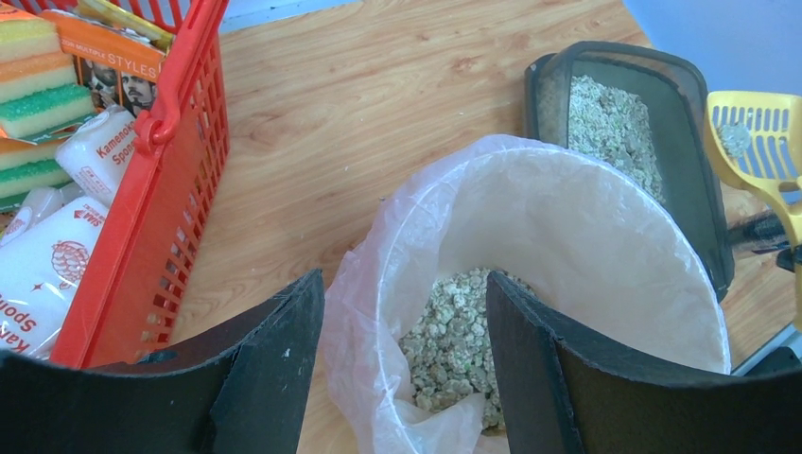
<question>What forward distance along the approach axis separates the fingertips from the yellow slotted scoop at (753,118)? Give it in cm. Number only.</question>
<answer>25.0</answer>
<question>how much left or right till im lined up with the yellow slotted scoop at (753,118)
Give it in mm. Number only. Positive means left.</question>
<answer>-333</answer>
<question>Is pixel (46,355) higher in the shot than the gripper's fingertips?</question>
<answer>no</answer>
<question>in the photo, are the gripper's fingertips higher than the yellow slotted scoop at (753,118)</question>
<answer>no</answer>
